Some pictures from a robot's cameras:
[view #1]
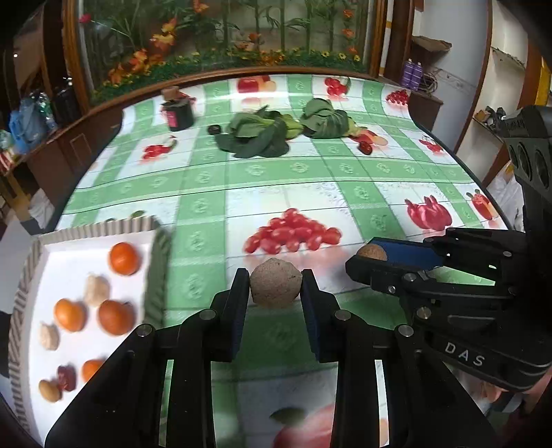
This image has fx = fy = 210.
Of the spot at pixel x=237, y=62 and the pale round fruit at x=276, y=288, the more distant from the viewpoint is the spot at pixel x=237, y=62.
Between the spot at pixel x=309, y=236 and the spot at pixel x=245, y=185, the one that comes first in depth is the spot at pixel x=309, y=236.
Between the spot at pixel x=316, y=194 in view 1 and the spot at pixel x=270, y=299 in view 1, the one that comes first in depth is the spot at pixel x=270, y=299 in view 1.
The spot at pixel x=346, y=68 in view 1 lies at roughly 999mm from the camera.
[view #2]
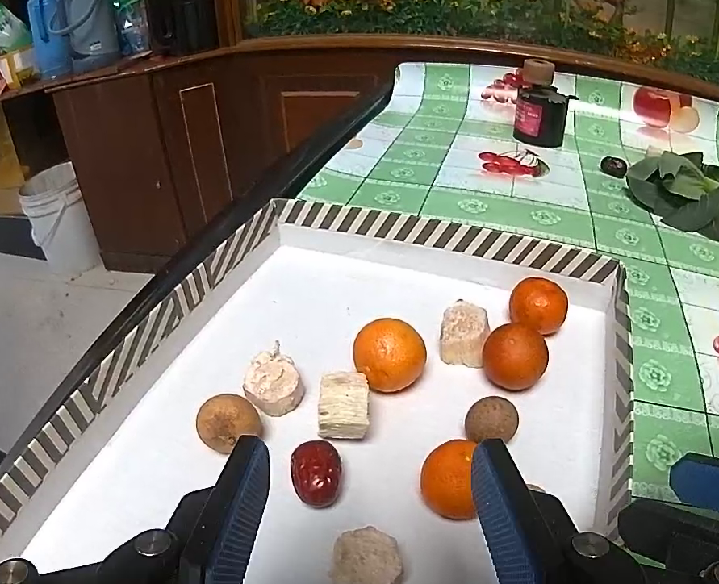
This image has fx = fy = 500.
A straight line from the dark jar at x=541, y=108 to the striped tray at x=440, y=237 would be 279mm long.
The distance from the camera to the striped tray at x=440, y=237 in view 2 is 293mm.
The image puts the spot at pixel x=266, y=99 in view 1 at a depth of 429mm.
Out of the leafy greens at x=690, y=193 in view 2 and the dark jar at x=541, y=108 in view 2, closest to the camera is the leafy greens.
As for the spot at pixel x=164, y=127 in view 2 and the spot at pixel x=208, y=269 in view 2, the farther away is the spot at pixel x=164, y=127 in view 2.
